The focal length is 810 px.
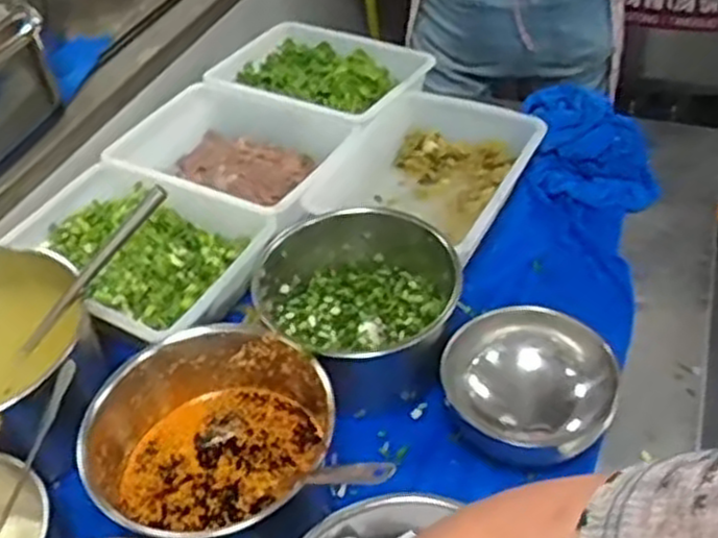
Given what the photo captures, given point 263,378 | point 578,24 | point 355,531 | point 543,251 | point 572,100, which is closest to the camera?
point 355,531

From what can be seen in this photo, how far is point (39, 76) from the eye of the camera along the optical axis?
1146mm

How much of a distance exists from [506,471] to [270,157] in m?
0.552

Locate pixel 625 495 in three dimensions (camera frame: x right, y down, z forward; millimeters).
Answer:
(94, 80, 282)

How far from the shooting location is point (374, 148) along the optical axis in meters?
1.013

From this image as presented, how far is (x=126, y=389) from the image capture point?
0.688 metres

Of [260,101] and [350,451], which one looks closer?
[350,451]

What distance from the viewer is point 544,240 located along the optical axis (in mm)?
934

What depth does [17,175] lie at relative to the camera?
3.676 feet

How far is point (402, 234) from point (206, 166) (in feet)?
1.148

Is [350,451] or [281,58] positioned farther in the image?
[281,58]

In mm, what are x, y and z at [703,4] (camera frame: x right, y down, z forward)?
(708, -543, 1648)

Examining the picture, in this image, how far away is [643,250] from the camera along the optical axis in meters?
0.925

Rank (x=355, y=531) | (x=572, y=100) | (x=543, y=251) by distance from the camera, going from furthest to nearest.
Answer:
(x=572, y=100) → (x=543, y=251) → (x=355, y=531)

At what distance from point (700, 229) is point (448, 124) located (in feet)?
1.110

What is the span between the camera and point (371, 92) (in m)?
1.136

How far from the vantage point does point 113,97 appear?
4.149 feet

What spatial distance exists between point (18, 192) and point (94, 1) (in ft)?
1.751

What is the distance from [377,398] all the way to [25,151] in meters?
0.667

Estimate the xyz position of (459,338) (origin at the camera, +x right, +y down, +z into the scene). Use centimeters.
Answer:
(9.2, 6.4, 73.9)

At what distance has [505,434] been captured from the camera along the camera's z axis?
2.247ft

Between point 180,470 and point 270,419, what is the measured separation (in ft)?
0.290
